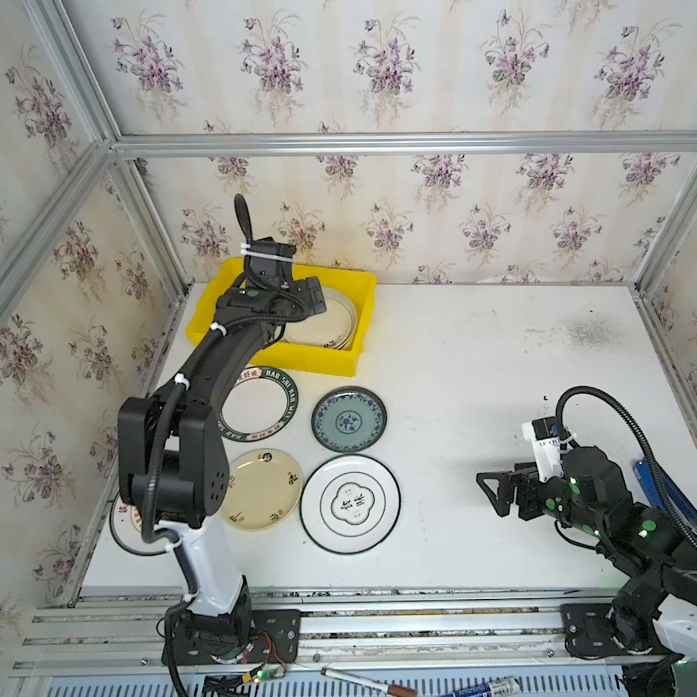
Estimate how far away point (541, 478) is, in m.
0.72
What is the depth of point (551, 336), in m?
1.15
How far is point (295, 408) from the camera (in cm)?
99.0
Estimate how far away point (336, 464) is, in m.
0.91
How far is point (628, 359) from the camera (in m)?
1.10
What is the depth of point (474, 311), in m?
1.19
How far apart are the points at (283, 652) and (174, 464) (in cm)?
40.5
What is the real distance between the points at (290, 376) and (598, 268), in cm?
82.7
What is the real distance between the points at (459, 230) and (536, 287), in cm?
26.2
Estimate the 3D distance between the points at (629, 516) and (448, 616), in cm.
33.0
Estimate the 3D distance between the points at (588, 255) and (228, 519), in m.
1.01
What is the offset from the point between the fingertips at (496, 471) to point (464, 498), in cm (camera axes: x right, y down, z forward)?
-4.6, 6.2, 5.2
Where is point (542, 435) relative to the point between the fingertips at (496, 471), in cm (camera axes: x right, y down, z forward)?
5.1, -7.8, -9.0
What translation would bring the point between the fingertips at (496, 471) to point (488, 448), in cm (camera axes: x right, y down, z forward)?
1.4, -0.3, 14.7
